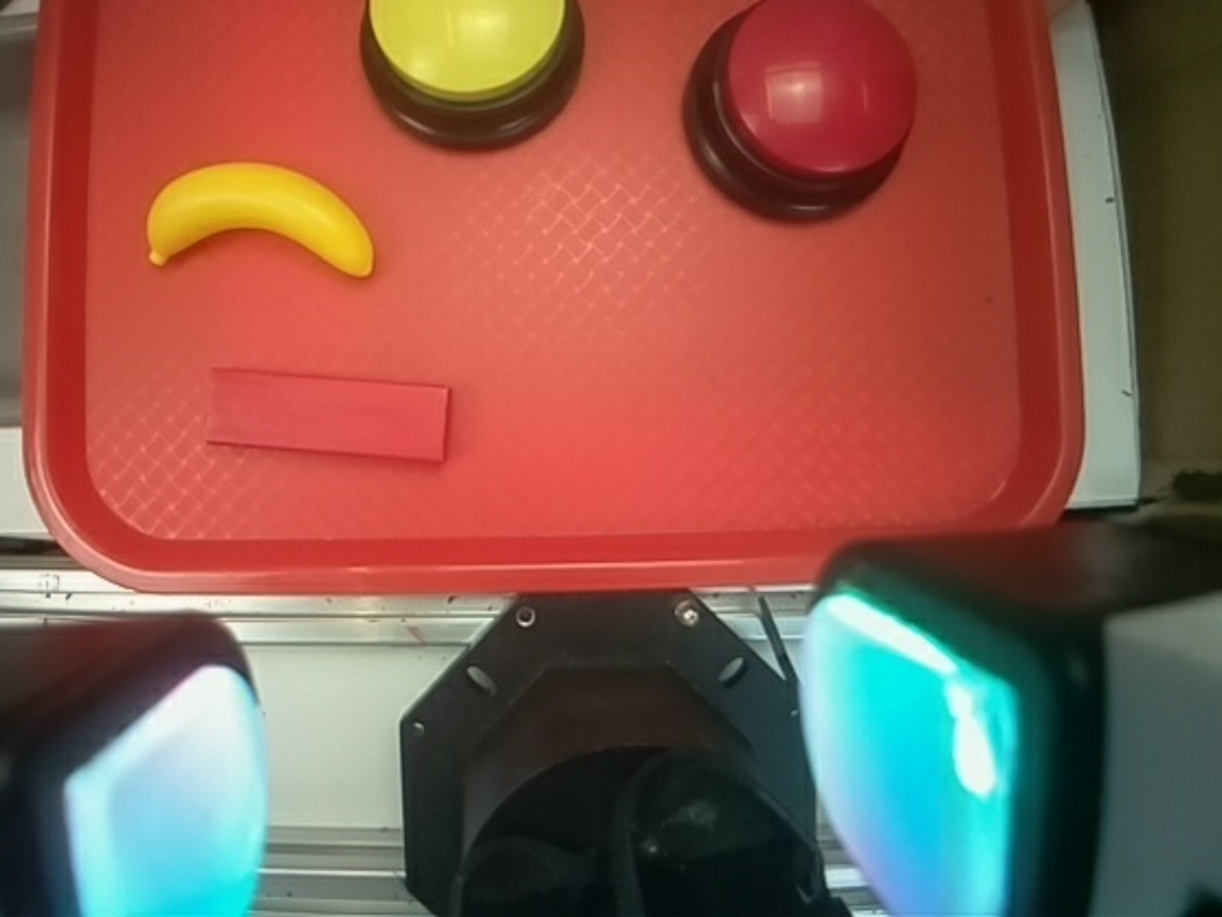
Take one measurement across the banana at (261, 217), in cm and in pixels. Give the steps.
True size ≈ 8.1 cm
Edges: (149, 210), (364, 224)
Apparent size = √((364 - 149)² + (224 - 210)²) = 215 px
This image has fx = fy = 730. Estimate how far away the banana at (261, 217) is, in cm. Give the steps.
Distance = focal length · true size / apparent size = 730 · 8.1 / 215 = 27.5 cm
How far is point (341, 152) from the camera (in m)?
0.28
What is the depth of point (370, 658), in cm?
28.6
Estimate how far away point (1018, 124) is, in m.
0.27
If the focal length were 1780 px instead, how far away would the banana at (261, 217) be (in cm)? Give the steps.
Distance = focal length · true size / apparent size = 1780 · 8.1 / 215 = 67.1 cm
